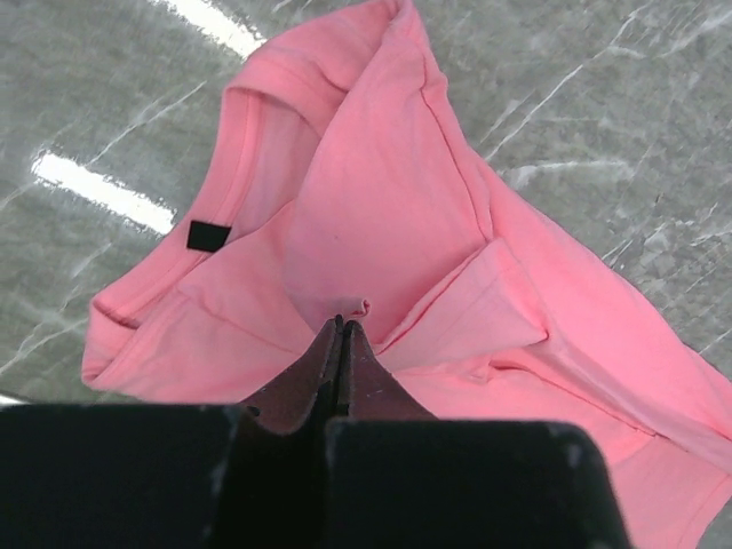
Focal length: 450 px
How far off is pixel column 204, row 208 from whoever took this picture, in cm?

about 24.3 cm

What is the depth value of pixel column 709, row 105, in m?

about 0.317 m

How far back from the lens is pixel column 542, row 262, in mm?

about 294 mm

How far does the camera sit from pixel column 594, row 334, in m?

about 0.321 m

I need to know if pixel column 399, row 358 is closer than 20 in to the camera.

yes

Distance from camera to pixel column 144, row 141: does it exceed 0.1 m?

yes

